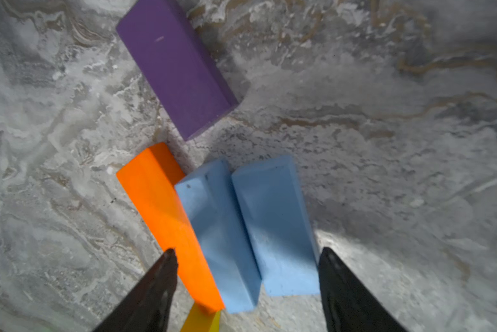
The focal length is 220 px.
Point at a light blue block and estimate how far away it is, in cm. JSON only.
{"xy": [266, 183], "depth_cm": 9.3}
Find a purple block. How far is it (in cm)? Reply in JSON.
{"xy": [159, 37], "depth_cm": 9.5}
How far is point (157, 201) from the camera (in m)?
0.112
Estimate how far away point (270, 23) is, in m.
0.098
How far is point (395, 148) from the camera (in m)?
0.095
